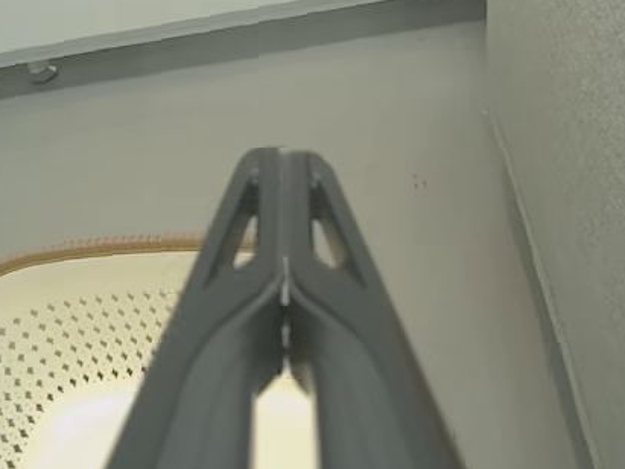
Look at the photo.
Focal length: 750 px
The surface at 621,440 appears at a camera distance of 35 cm.
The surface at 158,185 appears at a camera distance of 75 cm.
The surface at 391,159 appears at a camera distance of 72 cm.
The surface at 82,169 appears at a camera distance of 79 cm.
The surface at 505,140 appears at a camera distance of 53 cm.
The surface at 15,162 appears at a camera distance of 82 cm.
